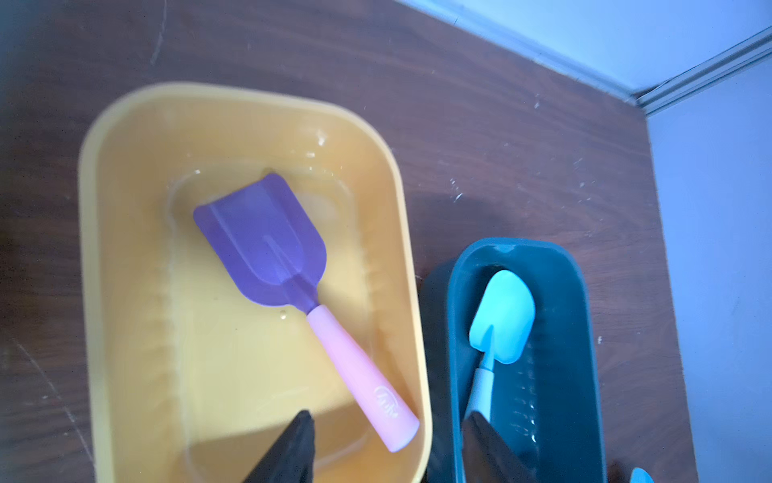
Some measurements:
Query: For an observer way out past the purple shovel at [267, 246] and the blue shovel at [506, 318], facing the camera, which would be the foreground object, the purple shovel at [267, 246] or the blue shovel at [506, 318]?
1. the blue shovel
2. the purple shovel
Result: 1.
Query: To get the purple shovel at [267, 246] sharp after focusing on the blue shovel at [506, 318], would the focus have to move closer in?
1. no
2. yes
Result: 2.
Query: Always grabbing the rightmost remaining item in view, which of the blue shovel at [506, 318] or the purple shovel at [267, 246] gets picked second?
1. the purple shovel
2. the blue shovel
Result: 1.
